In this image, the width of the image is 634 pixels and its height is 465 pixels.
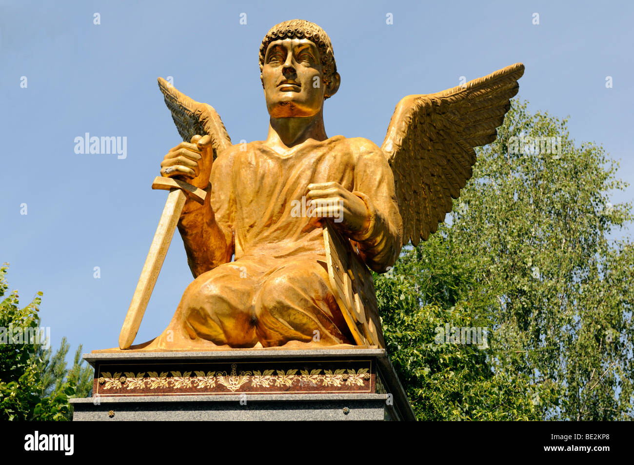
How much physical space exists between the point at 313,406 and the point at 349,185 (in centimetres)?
220

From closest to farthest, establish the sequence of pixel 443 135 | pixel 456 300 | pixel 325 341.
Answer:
pixel 325 341, pixel 443 135, pixel 456 300

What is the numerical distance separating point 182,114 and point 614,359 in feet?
55.4

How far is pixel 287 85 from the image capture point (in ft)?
26.3

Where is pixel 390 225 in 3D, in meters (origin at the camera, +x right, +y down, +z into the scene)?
(0.60, -0.06, 7.64)

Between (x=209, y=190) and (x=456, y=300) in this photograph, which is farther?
(x=456, y=300)

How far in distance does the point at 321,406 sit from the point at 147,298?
1.61 metres

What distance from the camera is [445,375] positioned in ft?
58.2

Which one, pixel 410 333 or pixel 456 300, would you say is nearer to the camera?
pixel 410 333

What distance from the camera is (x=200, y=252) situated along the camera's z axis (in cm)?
786

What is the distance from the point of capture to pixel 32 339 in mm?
14477

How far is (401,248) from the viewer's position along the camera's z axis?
7.96m

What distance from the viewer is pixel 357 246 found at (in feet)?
25.7

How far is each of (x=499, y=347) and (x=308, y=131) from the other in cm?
1435

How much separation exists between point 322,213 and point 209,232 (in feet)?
4.02

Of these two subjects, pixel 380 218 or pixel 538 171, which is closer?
pixel 380 218

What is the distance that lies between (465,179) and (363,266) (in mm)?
2319

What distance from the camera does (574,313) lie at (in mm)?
23391

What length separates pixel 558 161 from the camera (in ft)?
83.2

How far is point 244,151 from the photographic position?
8.11 metres

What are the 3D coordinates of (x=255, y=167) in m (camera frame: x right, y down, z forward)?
(-0.52, -0.55, 7.97)

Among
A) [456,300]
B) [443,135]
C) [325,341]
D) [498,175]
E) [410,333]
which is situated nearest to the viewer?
[325,341]

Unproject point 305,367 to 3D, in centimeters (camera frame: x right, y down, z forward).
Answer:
(-8, 94, 656)
